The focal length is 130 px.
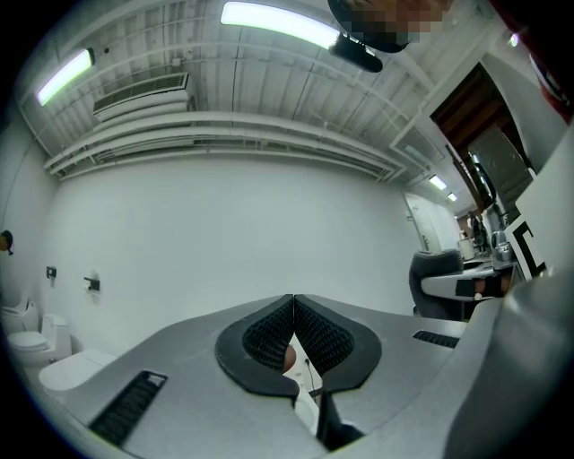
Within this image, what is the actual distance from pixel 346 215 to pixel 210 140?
6.336ft

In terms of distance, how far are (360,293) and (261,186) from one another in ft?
5.156

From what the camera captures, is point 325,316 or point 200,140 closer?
point 325,316

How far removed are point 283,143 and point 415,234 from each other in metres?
2.794

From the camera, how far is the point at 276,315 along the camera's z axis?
81 millimetres

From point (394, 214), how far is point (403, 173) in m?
1.167

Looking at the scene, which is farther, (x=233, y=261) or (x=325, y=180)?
(x=325, y=180)

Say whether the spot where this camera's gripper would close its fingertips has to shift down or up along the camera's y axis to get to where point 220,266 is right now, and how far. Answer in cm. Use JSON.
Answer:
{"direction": "down", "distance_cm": 25.6}

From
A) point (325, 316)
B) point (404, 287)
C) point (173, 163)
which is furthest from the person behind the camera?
point (404, 287)

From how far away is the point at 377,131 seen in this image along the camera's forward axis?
158.6cm

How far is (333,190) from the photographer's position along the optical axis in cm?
172.4

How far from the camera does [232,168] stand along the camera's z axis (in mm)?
1413

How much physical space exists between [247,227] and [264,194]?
40.6 cm

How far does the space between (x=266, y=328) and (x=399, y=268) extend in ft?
7.285

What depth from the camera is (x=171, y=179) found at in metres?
1.145

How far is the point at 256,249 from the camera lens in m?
1.149

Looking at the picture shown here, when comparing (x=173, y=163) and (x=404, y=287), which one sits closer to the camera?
(x=173, y=163)

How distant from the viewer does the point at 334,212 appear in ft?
5.153

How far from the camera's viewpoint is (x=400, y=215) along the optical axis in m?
2.066

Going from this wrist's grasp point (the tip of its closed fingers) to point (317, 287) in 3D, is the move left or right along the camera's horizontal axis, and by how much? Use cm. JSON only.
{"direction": "right", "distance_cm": 23.7}

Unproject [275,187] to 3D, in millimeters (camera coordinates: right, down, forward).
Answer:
(-160, -457, 1469)

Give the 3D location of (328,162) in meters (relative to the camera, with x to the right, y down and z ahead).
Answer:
(0.602, -1.032, 1.948)

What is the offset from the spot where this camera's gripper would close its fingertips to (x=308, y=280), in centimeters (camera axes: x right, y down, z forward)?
(16.2, 41.4, 106.1)

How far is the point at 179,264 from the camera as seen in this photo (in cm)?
90.5

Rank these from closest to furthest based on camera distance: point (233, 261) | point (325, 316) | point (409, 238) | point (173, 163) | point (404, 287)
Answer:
point (325, 316) < point (233, 261) < point (173, 163) < point (404, 287) < point (409, 238)

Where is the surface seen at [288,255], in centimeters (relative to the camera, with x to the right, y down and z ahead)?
(-1.6, 24.0, 121.0)

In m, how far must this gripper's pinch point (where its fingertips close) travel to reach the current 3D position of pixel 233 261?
1.077
